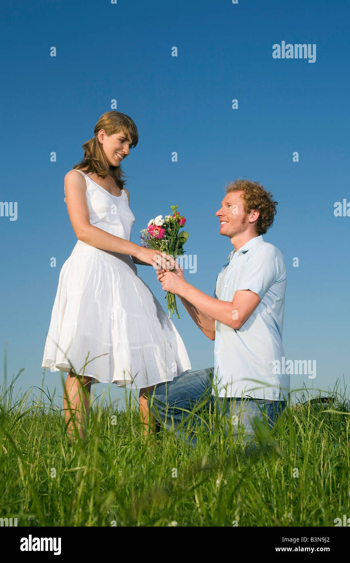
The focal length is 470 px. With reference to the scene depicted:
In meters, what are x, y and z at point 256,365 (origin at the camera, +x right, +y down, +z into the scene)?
(0.53, 0.55, 3.05)

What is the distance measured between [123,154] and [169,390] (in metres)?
1.89

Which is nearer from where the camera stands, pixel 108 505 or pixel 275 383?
pixel 108 505

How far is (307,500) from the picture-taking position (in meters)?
1.85

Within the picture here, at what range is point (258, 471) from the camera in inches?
80.5

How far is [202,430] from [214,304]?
870mm

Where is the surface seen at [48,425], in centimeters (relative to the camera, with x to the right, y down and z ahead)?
(-87, 99, 321)

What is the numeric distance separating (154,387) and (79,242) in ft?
4.18

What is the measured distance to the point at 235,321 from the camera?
121 inches

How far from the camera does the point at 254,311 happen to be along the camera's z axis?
3.15m

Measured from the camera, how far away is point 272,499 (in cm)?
183

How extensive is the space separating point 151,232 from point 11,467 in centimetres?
246

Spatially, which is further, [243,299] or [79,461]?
[243,299]

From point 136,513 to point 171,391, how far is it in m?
1.76

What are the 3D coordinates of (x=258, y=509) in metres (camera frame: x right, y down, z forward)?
(0.29, 0.81, 1.66)

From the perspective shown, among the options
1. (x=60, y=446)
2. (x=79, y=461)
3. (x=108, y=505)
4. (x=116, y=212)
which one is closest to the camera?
(x=108, y=505)

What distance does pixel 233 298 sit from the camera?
310 centimetres

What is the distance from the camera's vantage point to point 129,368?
3344 millimetres

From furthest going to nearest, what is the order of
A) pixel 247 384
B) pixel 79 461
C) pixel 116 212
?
pixel 116 212
pixel 247 384
pixel 79 461

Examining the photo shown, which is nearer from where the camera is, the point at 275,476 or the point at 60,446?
the point at 275,476

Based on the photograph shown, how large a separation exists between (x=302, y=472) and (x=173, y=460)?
0.62 meters

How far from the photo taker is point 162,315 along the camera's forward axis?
12.5ft

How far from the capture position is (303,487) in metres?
1.79
